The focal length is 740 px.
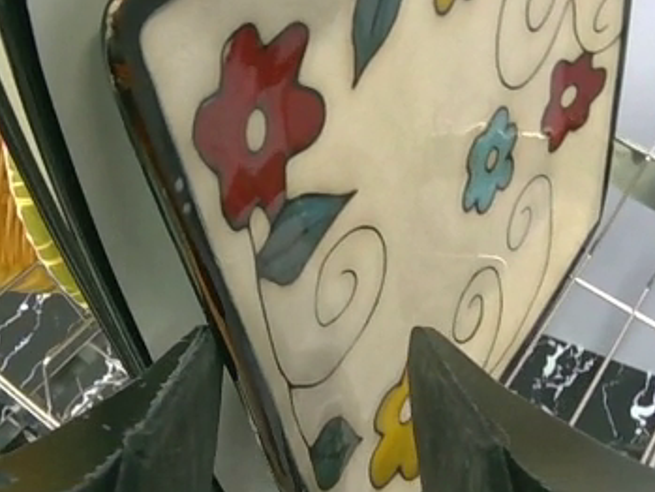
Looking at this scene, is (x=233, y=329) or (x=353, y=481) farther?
(x=353, y=481)

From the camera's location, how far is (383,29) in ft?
0.497

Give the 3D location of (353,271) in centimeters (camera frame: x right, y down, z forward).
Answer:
(0.6, 0.6, 17.3)

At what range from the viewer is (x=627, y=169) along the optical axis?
334 millimetres

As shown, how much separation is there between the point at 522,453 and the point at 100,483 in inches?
1.80

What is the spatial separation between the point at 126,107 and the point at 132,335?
0.057m

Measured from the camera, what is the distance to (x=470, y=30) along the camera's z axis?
0.605 ft

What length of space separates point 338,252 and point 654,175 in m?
0.219

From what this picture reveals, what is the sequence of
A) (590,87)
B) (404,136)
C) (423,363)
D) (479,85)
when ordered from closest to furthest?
(423,363) → (404,136) → (479,85) → (590,87)

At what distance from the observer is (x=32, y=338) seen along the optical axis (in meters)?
0.657

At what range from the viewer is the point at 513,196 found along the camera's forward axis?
0.241m

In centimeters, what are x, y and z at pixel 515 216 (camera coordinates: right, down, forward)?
(6.3, -1.0, 24.7)

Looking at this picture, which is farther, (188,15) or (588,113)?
(588,113)

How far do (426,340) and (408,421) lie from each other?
3.81 inches

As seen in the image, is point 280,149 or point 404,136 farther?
point 404,136

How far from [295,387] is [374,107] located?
64 mm

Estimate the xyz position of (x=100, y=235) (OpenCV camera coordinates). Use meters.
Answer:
(-0.039, -0.002, 0.126)

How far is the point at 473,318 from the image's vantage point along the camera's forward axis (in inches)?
9.59

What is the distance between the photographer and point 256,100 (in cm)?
12.4

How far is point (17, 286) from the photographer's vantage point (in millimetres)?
255

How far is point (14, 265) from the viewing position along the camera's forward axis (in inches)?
9.75

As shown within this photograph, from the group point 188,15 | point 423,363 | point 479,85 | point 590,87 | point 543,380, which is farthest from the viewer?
point 543,380

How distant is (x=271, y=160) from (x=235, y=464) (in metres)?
0.082
